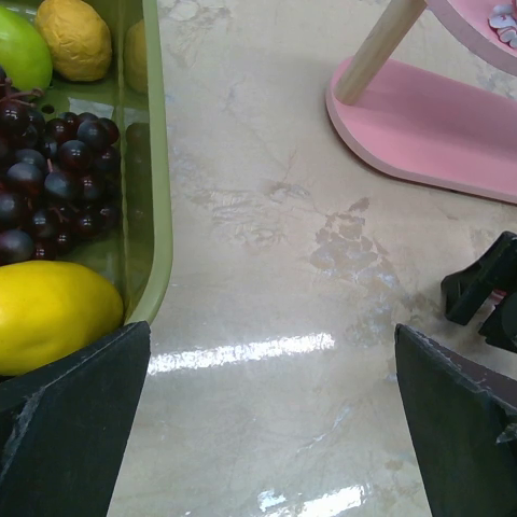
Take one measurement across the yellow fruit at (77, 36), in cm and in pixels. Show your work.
Actual size ≈ 5.0 cm
Edge pixels: (49, 49), (106, 25)
Size in the image = √((106 - 49)² + (49 - 25)²) = 62 px
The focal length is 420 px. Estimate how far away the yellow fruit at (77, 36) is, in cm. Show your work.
Distance = focal length · actual size / size in the image = 420 · 5.0 / 62 = 33.9 cm
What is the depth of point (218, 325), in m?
0.359
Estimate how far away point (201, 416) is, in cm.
32.7
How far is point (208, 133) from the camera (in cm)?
43.0
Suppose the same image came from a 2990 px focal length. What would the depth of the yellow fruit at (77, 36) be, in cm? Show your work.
Distance = focal length · actual size / size in the image = 2990 · 5.0 / 62 = 241.1 cm
